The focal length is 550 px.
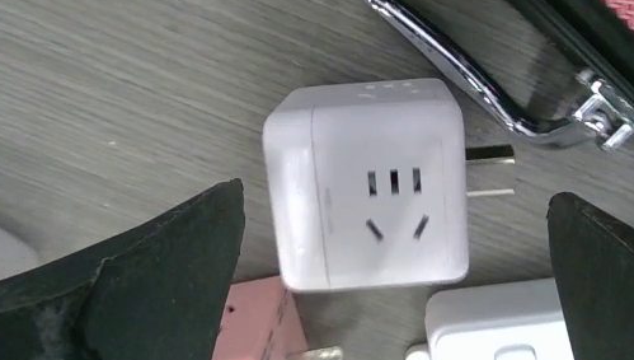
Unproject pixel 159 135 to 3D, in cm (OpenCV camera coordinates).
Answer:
(-5.9, -1.8, 22.2)

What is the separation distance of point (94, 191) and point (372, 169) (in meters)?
0.128

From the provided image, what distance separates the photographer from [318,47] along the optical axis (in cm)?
20.3

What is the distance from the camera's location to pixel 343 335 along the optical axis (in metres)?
0.241

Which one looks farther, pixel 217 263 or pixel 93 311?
pixel 217 263

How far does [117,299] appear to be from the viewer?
0.093 meters

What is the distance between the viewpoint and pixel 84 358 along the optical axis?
0.279 ft

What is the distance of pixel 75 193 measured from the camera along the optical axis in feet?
0.769

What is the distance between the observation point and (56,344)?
0.078m

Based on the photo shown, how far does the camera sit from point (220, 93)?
21.3 cm

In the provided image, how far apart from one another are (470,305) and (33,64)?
0.188m

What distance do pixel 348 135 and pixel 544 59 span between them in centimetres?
8.9

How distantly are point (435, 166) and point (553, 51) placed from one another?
0.257ft

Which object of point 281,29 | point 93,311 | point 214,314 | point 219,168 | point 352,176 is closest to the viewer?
point 93,311

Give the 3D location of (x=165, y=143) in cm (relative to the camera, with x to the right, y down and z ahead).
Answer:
(-5.7, -1.5, 22.3)

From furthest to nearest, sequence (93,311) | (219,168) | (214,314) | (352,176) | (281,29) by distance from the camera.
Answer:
(219,168), (281,29), (352,176), (214,314), (93,311)

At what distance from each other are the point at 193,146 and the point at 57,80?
0.180ft

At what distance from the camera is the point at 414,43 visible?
0.191m

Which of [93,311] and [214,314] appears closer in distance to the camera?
[93,311]

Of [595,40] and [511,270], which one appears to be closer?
[595,40]

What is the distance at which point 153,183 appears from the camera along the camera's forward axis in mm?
229

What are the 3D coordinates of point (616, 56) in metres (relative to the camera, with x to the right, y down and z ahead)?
(0.090, -0.037, 0.151)

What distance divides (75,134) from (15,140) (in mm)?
23
